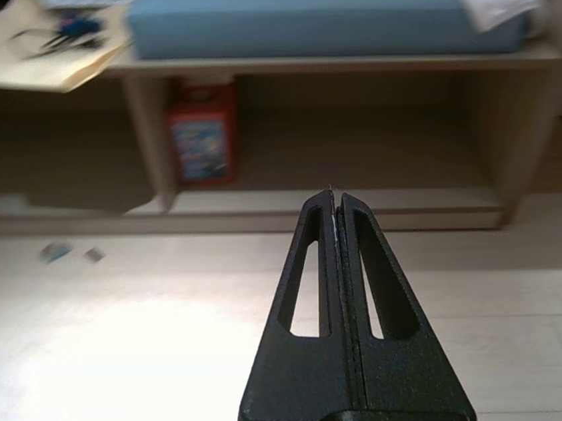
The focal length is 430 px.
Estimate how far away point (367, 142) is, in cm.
119.4
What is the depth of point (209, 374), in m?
0.79
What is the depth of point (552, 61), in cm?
77.9
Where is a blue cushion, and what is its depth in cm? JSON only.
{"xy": [238, 18], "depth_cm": 74.7}
